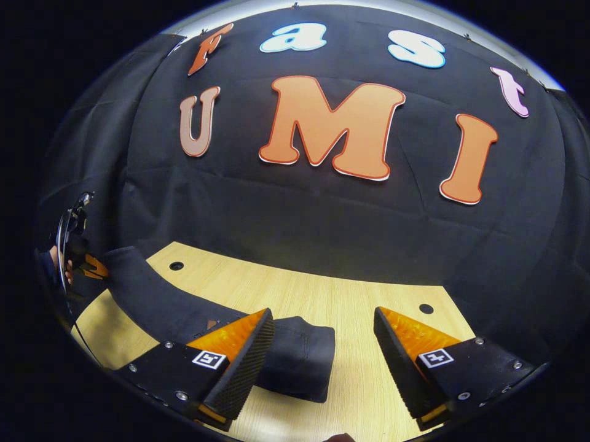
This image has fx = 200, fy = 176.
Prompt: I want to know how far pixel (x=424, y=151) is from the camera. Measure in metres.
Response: Pixel (x=424, y=151) sits about 0.392 m away.

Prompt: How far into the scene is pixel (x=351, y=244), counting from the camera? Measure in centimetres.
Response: It's about 55.2 cm away.

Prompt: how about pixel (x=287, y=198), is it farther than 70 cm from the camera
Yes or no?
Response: no

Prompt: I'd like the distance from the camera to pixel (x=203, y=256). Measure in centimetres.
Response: It's 65.3 cm away.

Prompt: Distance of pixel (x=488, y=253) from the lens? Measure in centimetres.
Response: About 43.1 cm.

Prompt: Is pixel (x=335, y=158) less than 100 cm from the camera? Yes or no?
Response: yes

